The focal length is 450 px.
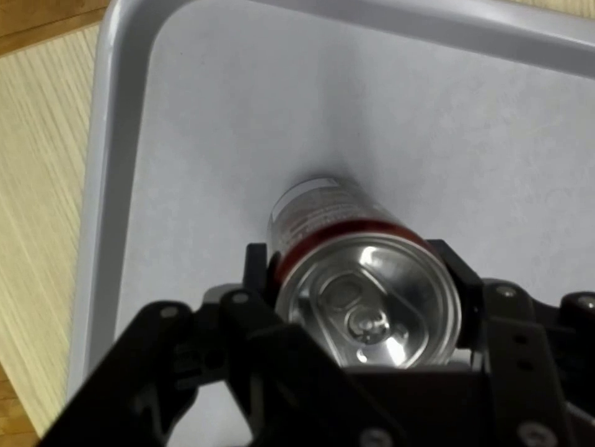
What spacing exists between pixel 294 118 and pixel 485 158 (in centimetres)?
9.5

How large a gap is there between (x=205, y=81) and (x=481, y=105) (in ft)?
0.436

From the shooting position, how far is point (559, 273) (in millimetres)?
245

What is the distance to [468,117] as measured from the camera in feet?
0.727

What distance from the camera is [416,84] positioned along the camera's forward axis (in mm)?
218

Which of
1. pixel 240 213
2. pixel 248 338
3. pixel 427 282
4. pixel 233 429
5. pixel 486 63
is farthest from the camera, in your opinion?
pixel 233 429

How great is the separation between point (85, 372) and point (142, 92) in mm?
169

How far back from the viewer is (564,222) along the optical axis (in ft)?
0.776

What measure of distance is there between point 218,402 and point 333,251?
0.625 feet

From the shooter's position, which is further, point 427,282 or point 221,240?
point 221,240

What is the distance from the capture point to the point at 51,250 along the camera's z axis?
25.7 centimetres

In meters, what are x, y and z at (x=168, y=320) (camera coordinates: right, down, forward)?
(-0.032, 0.024, 0.110)

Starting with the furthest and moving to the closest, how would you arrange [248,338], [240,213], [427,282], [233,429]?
[233,429], [240,213], [427,282], [248,338]

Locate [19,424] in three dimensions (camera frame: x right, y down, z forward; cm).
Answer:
(-79.7, 57.6, 124.6)

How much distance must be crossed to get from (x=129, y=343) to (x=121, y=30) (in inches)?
6.28

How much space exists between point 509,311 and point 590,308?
0.89 inches

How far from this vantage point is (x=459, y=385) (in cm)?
9.2

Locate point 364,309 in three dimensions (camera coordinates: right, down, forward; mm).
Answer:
(20, 26, 138)

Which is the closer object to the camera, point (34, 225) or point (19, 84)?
point (19, 84)

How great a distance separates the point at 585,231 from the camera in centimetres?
23.8

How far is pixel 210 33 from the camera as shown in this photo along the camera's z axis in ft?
0.700

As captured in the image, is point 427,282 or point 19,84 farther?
point 19,84

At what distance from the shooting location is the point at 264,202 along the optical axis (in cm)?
24.0
